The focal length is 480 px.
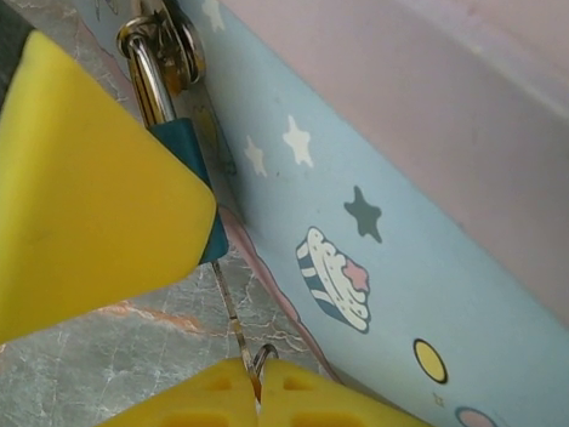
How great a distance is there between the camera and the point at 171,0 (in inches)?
2.96

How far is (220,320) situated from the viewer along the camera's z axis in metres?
0.17

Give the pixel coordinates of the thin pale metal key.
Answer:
(235, 320)

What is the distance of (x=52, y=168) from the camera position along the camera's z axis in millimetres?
49

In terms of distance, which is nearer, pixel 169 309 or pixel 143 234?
pixel 143 234

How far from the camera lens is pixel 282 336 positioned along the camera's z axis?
0.16m

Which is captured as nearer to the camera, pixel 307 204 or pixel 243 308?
pixel 307 204

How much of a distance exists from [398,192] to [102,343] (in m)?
0.17

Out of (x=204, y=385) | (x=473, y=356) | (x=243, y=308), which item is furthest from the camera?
(x=243, y=308)

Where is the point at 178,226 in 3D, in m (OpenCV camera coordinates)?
(-0.016, 0.002, 0.071)

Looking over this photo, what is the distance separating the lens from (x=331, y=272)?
72 millimetres

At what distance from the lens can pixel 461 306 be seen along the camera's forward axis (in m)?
0.05

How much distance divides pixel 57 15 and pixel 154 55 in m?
0.23

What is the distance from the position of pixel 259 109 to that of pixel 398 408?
50mm

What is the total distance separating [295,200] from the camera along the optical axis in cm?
7.2

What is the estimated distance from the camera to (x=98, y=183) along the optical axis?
55mm

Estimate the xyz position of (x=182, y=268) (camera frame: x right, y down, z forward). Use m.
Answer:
(-0.016, 0.009, 0.074)

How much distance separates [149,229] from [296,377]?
0.04 m
